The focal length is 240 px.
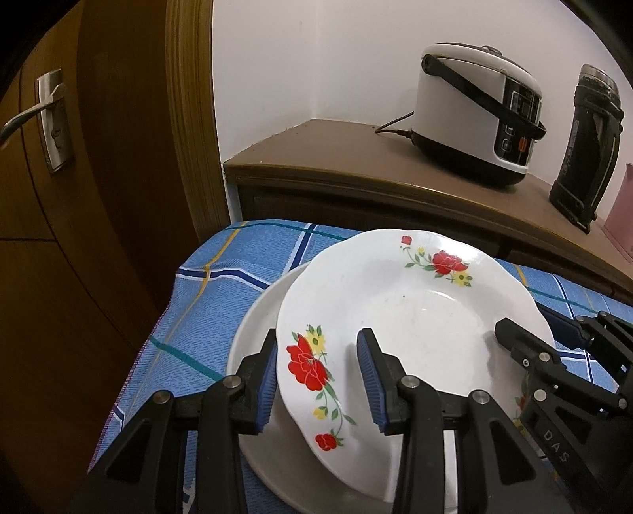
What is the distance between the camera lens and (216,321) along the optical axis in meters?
0.154

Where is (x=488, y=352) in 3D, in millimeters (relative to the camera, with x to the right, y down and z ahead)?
(115, 55, 128)

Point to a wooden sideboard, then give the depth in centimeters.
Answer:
(356, 157), 29.1 centimeters

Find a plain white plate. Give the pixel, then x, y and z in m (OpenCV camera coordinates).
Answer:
[253,328], at (-0.038, 0.033, 0.136)

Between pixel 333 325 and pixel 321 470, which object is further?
pixel 333 325

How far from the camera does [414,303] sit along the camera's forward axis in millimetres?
159

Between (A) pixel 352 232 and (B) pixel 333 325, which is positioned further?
(A) pixel 352 232

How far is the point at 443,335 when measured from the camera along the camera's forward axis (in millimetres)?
142

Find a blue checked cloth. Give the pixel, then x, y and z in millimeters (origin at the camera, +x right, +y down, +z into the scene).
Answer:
(222, 300), at (-71, 21, 167)

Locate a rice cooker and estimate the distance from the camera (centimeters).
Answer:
(479,118), 20.7 centimeters

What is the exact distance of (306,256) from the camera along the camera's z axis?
0.205m

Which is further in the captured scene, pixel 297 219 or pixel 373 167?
pixel 297 219

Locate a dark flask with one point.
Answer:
(589, 146)

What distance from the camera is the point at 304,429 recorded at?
0.077 m

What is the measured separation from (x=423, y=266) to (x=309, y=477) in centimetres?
15.4

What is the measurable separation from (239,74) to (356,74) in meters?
0.376

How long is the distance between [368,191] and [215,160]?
17.6 centimetres

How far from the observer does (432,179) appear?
10.10 inches

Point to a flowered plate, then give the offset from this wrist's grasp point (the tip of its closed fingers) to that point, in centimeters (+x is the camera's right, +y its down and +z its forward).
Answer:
(415, 316), offset (6.6, -0.5, 2.2)

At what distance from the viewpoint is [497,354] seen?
123mm

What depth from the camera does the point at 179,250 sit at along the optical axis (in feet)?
0.888

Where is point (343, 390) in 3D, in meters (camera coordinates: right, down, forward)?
(0.012, 0.059, 0.109)

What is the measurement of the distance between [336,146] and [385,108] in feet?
0.988
